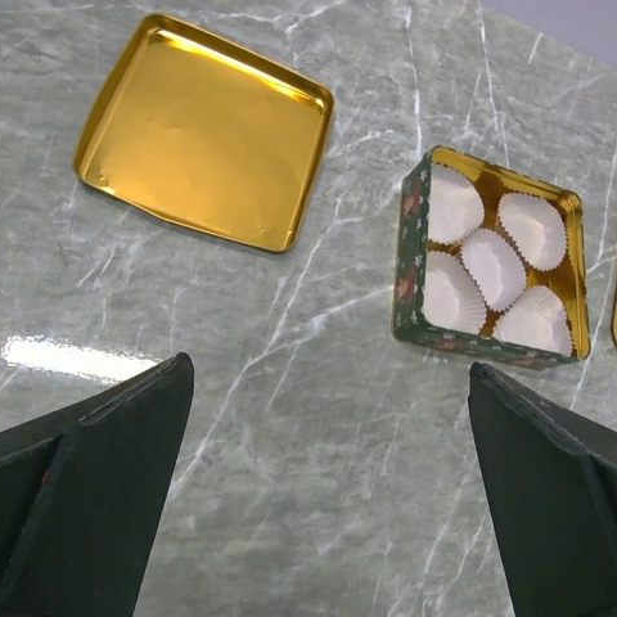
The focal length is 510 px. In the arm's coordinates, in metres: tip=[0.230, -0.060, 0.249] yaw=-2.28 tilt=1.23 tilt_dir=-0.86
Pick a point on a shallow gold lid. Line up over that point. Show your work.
Shallow gold lid: pixel (206, 134)
Where the gripper would land: (214, 433)
Gap right in the image ≈ -0.030 m
Gap up in the image ≈ 0.243 m
Image right, in the arm's axes = (cos(yaw), sin(yaw)) = (cos(-2.28), sin(-2.28)) = (-0.651, -0.759)
Image up, in the arm's axes = (-sin(yaw), cos(yaw)) = (0.759, -0.651)
Move = gap right * image right + gap up * image up = -0.030 * (-0.651, -0.759) + 0.243 * (0.759, -0.651) = (0.204, -0.135) m
Goal = tip + move = (0.230, -0.060) + (0.204, -0.135) = (0.434, -0.195) m
Distance to move = sqrt(0.204^2 + (-0.135)^2) = 0.245 m
Lined up before moving (within 0.02 m)? 0.245 >= 0.02, so no
